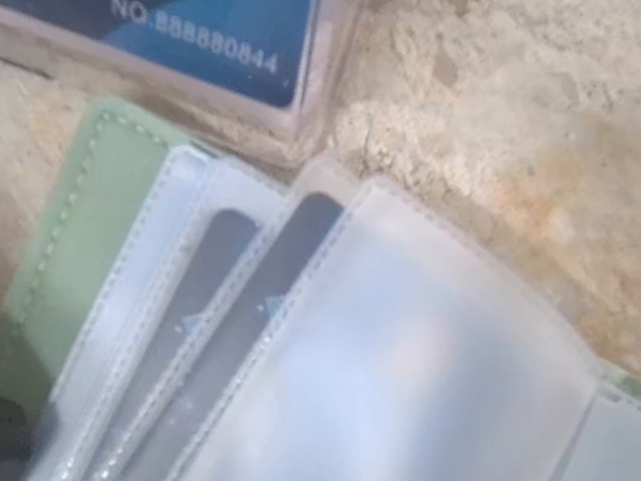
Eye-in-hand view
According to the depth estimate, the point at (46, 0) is 105 mm from the camera.
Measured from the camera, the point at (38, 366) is 100 mm away.
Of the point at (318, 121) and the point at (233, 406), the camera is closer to the point at (233, 406).
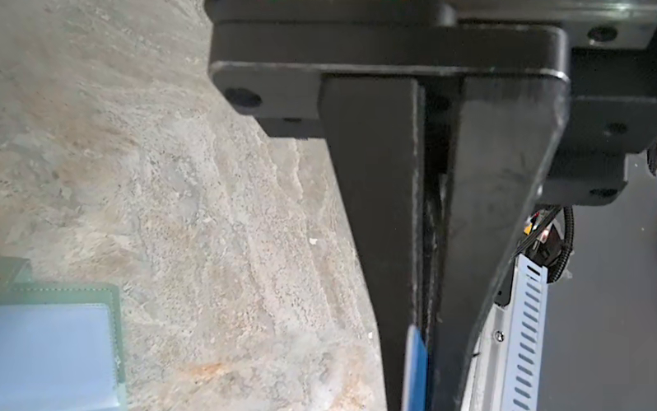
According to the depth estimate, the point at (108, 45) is 456 mm from the camera.
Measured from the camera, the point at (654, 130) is 127 mm away.
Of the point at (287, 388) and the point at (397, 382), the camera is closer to the point at (397, 382).
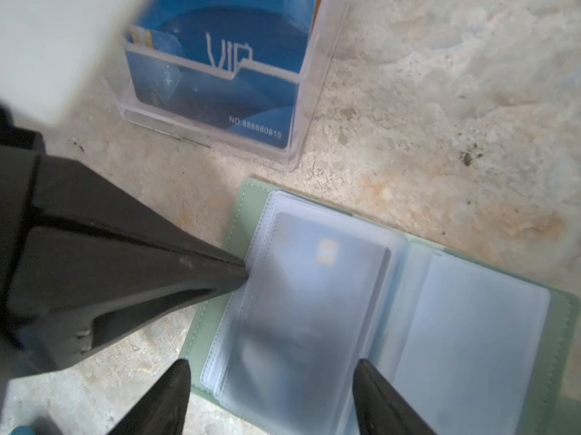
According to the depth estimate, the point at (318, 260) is 115 mm from the camera.
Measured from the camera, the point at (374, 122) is 133 mm away.
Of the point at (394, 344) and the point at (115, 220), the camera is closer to the point at (115, 220).
